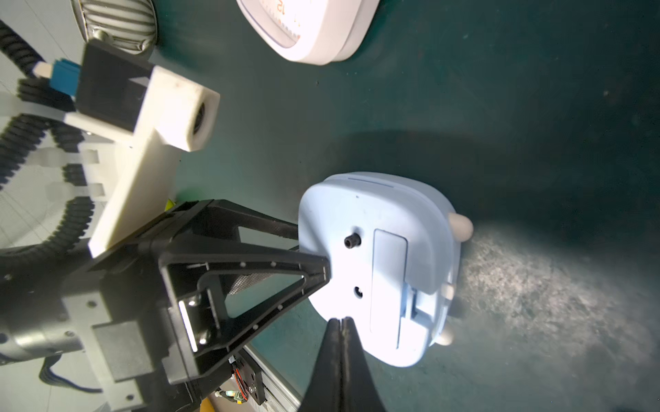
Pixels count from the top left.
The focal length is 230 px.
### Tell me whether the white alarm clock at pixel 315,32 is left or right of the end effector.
Left, judging by the image.

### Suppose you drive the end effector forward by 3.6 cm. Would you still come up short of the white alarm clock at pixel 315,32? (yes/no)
yes

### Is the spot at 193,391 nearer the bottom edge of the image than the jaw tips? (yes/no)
Yes.

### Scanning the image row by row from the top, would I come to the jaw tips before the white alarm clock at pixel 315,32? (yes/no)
No.

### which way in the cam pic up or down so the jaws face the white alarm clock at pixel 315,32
Up, toward the white alarm clock at pixel 315,32.

